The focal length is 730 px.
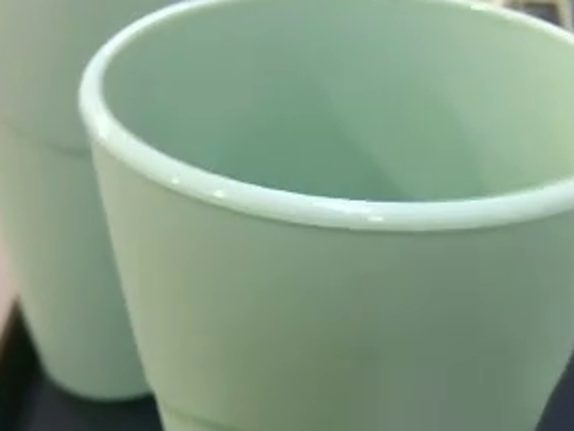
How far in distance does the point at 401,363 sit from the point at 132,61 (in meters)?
0.07

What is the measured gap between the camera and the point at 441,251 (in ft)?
0.23

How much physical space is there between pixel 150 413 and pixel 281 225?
0.21 meters

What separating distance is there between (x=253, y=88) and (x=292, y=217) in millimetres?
74

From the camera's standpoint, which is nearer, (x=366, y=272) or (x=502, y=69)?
(x=366, y=272)

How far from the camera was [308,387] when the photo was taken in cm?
8.5

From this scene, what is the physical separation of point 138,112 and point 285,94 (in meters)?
0.04

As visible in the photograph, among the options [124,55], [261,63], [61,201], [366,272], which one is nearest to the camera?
[366,272]

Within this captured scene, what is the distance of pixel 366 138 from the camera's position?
14.9cm

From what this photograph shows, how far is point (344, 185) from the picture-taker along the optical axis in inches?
6.03

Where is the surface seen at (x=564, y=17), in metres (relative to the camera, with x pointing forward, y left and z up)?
(1.724, -0.700, 0.510)

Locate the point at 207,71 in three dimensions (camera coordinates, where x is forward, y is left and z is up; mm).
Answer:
(132, 15, 26)

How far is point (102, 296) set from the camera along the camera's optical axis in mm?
230

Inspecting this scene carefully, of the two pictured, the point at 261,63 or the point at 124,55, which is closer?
the point at 124,55

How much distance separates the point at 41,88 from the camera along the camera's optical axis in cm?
18.5

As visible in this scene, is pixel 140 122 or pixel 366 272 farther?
pixel 140 122

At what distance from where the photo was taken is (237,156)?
14.3 centimetres

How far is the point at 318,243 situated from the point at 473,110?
3.08 inches

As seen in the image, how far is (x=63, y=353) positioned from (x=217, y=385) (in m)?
0.18

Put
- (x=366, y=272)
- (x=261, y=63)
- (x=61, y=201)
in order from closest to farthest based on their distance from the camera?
(x=366, y=272) → (x=261, y=63) → (x=61, y=201)

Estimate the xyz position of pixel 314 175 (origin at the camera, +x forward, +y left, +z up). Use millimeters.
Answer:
(151, -6, 8)

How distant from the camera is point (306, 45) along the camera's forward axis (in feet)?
0.46

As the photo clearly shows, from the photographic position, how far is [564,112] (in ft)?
0.40
